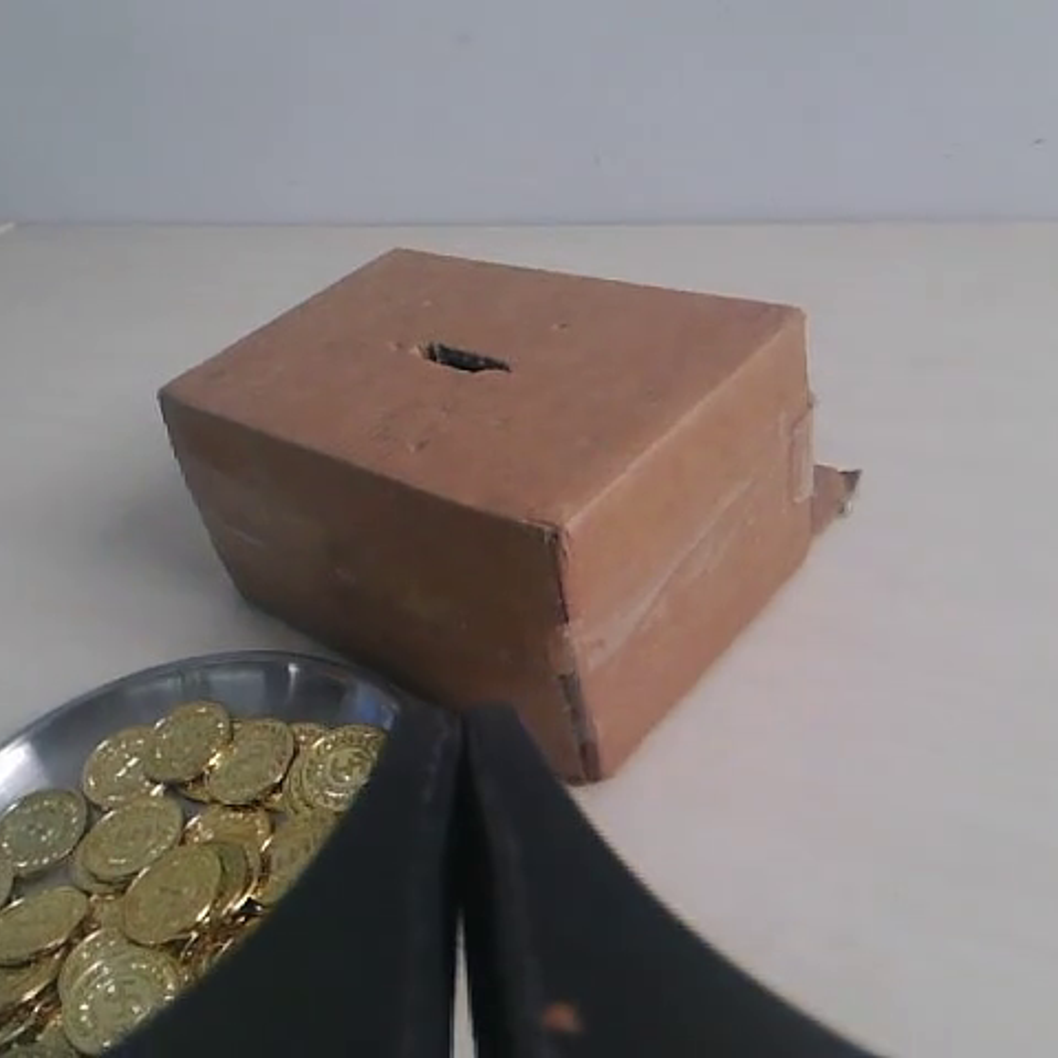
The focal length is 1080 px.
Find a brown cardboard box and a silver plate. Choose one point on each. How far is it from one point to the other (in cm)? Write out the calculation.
Brown cardboard box: at (521, 486), depth ≈ 30.7 cm
Silver plate: at (276, 684), depth ≈ 40.1 cm
Offset across the image ≈ 11.1 cm
Depth offset = 40.1 - 30.7 = 9.4 cm
Distance = √(offset across the image² + depth offset²) = √(11.1² + 9.4²) = 14.5 cm
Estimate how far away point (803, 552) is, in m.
0.402
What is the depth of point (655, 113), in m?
0.637
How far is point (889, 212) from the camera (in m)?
0.612
